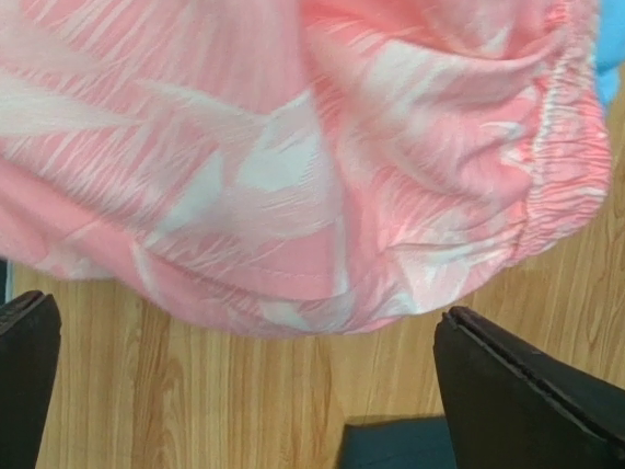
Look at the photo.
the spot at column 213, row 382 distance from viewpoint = 35.5 centimetres.
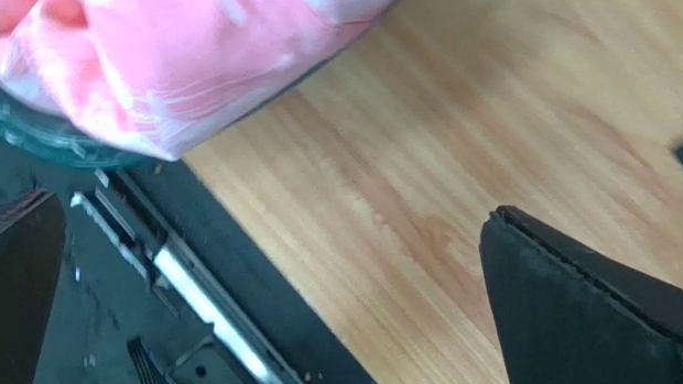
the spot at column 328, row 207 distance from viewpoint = 36.2 centimetres.
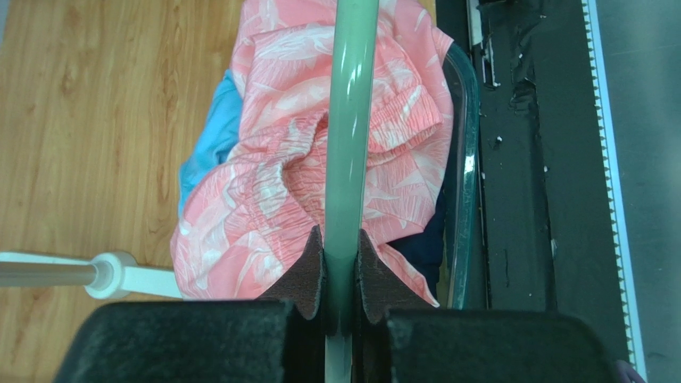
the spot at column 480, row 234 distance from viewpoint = 36.7 centimetres.
